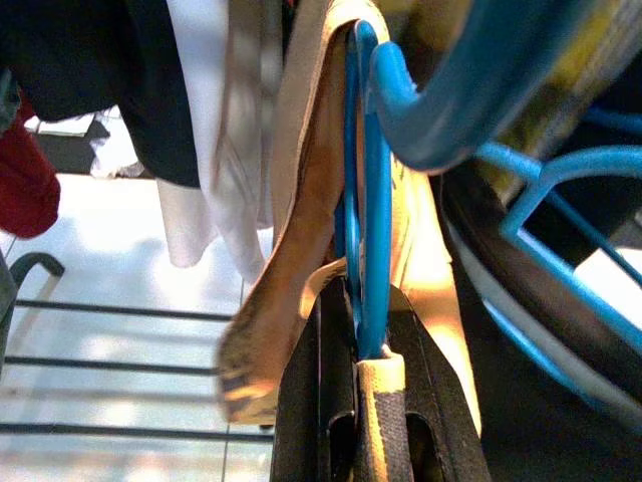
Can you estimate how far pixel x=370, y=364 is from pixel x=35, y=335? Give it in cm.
The vector from pixel x=35, y=335 to pixel x=370, y=364 has a length of 101.4 cm.

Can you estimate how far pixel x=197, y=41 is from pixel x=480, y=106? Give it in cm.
The vector from pixel x=480, y=106 to pixel x=197, y=41 has a length of 22.1 cm.

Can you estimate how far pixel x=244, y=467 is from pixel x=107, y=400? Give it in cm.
The vector from pixel x=107, y=400 to pixel x=244, y=467 has a length of 30.2 cm.

